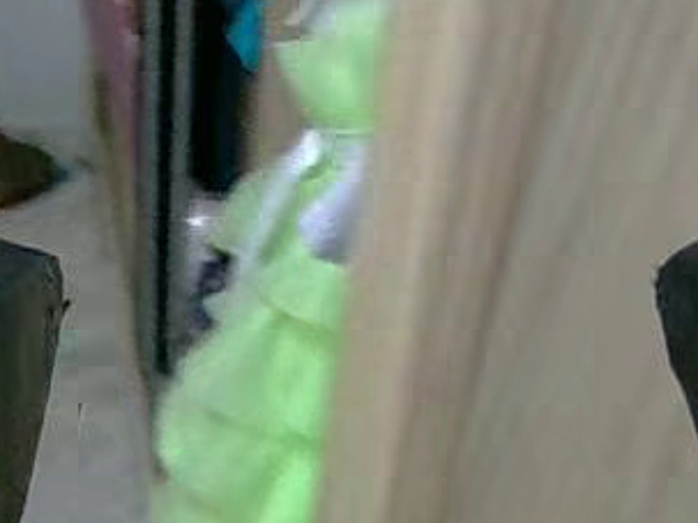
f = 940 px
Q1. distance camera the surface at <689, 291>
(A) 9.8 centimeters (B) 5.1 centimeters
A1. (A) 9.8 centimeters

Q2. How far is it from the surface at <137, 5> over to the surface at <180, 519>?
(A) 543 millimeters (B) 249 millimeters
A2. (A) 543 millimeters

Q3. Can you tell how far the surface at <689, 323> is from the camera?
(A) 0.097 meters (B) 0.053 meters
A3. (A) 0.097 meters

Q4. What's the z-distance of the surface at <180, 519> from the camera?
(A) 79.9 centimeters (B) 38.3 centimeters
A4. (A) 79.9 centimeters

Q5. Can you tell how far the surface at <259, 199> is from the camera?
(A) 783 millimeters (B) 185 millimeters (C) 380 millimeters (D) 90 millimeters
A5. (A) 783 millimeters

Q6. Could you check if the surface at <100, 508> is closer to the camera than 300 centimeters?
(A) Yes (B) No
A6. (A) Yes

